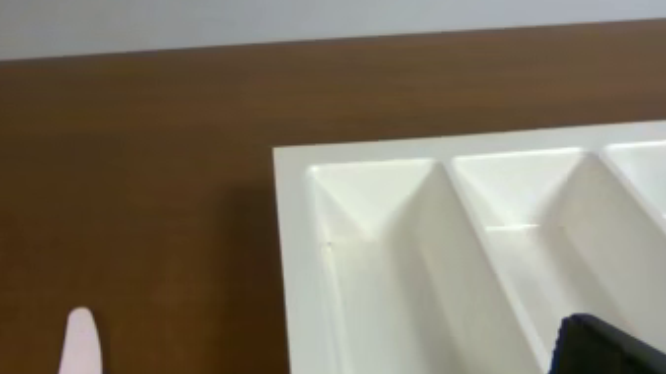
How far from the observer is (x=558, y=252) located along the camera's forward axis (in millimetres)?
371

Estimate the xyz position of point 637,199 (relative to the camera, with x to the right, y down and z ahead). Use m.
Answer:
(0.144, 0.005, 0.327)

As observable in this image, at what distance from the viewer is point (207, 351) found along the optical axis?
1.025ft

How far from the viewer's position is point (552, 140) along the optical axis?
36.8 cm

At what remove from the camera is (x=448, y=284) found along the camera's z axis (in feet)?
1.120

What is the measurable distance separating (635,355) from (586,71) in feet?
1.661

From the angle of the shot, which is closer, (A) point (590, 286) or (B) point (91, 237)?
(A) point (590, 286)

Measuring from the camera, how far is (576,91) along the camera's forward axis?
0.521 m

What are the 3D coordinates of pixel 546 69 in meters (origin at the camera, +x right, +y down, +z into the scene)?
(0.177, -0.099, 0.552)

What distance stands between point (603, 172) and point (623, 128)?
0.040 m

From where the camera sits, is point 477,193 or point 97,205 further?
point 97,205

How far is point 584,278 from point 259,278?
17.0 centimetres

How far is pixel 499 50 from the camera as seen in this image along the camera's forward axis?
1.926 feet

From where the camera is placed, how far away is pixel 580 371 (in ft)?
0.313

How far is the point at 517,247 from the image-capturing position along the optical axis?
374 mm

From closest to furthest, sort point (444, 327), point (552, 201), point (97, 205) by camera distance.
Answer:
point (444, 327)
point (552, 201)
point (97, 205)

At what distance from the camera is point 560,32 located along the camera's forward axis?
2.026 ft

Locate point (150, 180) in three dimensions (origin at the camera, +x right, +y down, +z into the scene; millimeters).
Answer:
(-124, -5, 426)

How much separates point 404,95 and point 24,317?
0.325 m

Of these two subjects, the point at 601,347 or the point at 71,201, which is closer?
the point at 601,347

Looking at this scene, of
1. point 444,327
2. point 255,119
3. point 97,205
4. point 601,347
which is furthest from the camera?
point 255,119

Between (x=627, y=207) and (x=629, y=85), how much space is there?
23.2 centimetres

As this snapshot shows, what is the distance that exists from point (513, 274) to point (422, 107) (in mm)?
184
